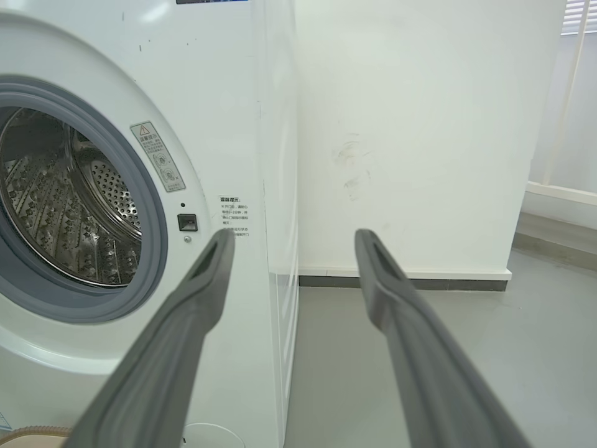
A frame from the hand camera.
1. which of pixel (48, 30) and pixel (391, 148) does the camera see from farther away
Pixel (391, 148)
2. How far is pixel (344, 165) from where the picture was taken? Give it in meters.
0.920m
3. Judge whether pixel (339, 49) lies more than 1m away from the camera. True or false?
False
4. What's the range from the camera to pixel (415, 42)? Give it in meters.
0.782m
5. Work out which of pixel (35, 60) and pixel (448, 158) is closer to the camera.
Pixel (35, 60)
